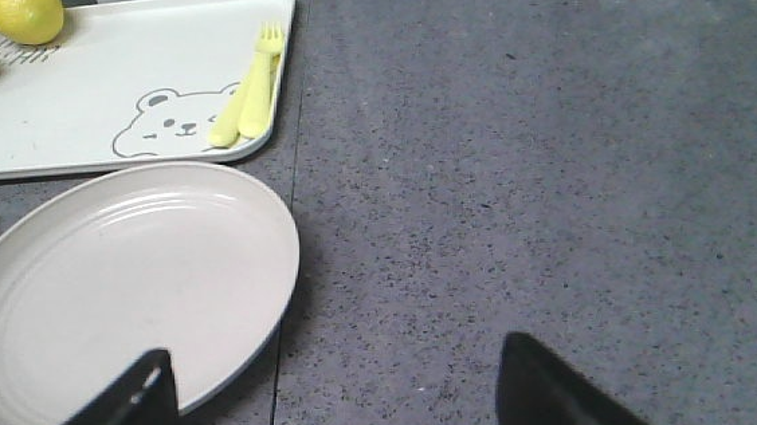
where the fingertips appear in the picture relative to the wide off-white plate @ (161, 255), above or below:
Below
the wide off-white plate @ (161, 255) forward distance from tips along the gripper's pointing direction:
0.278 meters
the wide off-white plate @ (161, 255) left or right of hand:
Left
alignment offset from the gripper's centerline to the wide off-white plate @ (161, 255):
Left by 0.111 meters / down by 0.101 meters
